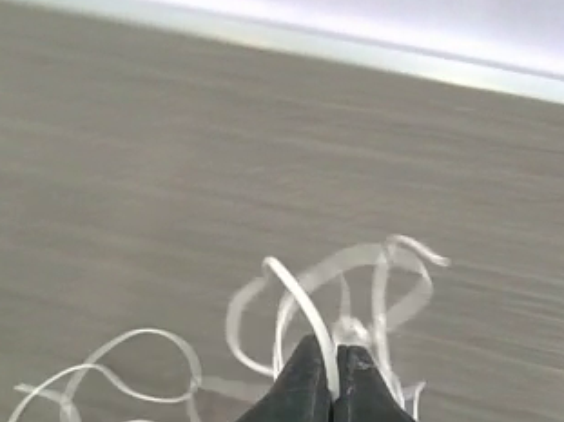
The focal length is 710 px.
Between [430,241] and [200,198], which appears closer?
[430,241]

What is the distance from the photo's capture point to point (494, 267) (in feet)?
1.51

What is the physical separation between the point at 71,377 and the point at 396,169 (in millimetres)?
260

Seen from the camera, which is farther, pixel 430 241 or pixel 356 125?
pixel 356 125

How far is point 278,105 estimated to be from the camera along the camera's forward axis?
543 mm

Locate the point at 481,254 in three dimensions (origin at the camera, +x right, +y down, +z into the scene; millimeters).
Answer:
(134, 29, 466)

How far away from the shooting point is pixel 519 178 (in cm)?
48.9

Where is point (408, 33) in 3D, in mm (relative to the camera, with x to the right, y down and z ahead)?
(99, -137, 556)

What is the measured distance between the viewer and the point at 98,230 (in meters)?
0.51

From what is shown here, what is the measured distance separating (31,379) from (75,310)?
0.05 m

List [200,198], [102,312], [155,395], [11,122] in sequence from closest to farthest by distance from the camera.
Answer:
[155,395] → [102,312] → [200,198] → [11,122]

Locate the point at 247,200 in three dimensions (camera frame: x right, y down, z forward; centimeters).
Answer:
(-2.4, -0.7, 50.8)

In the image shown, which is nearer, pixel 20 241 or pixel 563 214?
pixel 563 214

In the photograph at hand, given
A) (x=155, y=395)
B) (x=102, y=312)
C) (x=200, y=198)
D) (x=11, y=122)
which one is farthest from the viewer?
(x=11, y=122)

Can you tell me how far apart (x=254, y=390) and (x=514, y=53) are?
12.45 inches

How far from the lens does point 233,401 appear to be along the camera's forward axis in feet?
1.45

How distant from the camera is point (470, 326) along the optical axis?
44.3cm

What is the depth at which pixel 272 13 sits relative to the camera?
0.58m

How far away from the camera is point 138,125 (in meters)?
0.55

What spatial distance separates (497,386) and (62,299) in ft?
0.96

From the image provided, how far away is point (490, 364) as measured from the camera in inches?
16.93

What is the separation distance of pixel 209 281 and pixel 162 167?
0.10 meters

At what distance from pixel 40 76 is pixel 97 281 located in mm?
187
